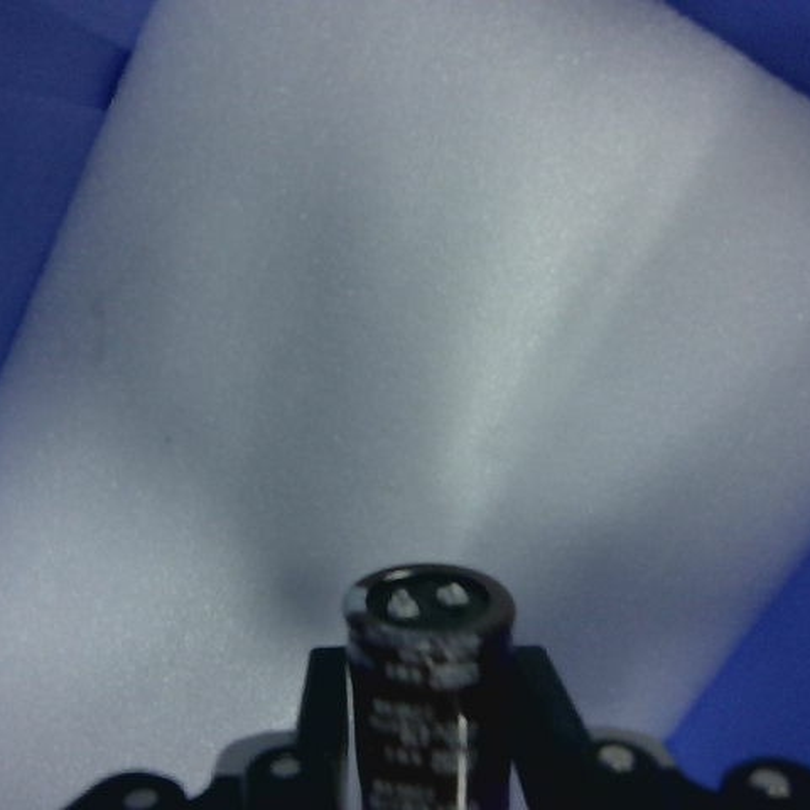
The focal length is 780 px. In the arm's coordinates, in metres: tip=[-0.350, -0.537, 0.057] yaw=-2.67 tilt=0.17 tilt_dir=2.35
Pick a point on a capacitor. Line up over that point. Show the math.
Capacitor: pixel (429, 625)
Where the gripper would land: (427, 692)
Gap right in the picture ≈ -0.002 m
Gap up in the picture ≈ 0.027 m
Picture right, in the arm's axes = (cos(yaw), sin(yaw)) = (cos(-2.67), sin(-2.67)) = (-0.891, -0.454)
Picture up, in the arm's axes = (-sin(yaw), cos(yaw)) = (0.454, -0.891)
Move = gap right * picture right + gap up * picture up = -0.002 * (-0.891, -0.454) + 0.027 * (0.454, -0.891) = (0.014, -0.023) m
Target = tip + move = (-0.350, -0.537) + (0.014, -0.023) = (-0.336, -0.560) m
Length of the move = sqrt(0.014^2 + (-0.023)^2) = 0.027 m
Lined up before moving (within 0.02 m)? 0.027 >= 0.02, so no
